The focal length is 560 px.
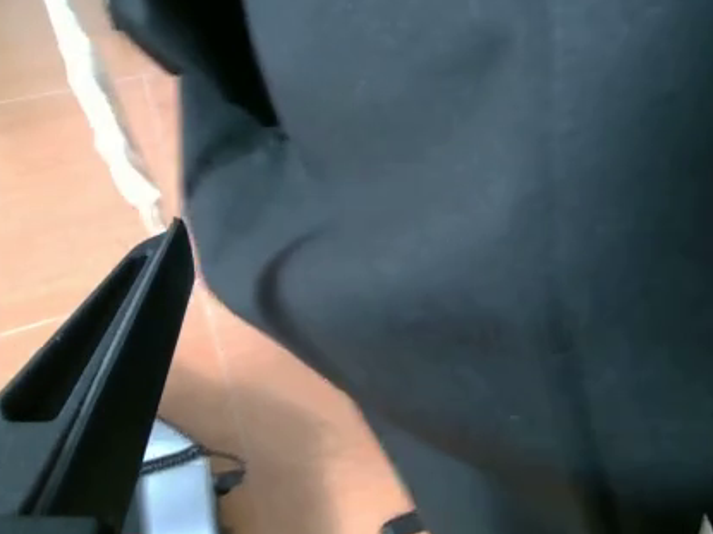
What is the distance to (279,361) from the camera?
122.2 cm

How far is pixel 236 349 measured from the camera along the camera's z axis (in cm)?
122.9

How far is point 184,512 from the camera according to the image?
2.704 feet

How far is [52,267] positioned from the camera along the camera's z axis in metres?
1.291

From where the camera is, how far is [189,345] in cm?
121.4
